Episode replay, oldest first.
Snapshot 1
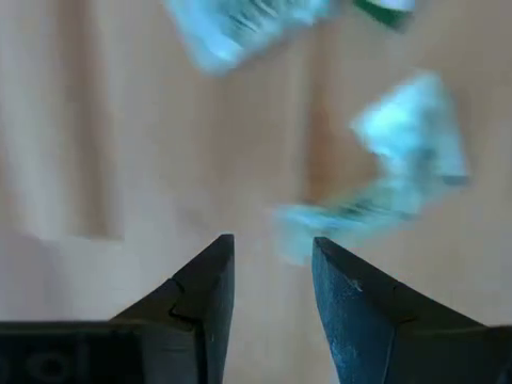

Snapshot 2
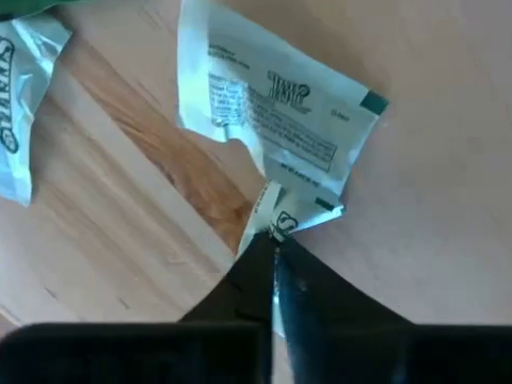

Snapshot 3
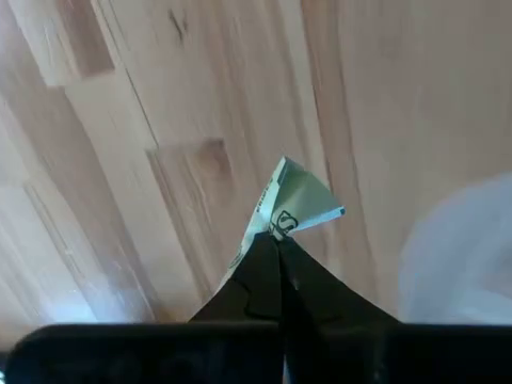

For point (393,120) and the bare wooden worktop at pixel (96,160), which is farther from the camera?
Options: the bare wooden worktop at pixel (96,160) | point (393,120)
the bare wooden worktop at pixel (96,160)
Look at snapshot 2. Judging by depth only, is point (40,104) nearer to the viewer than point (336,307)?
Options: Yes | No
No
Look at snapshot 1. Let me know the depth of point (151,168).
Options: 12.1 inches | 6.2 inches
6.2 inches
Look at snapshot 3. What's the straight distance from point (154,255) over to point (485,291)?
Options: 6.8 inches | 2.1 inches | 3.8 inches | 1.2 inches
6.8 inches
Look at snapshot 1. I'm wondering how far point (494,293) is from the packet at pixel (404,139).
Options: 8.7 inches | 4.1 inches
4.1 inches
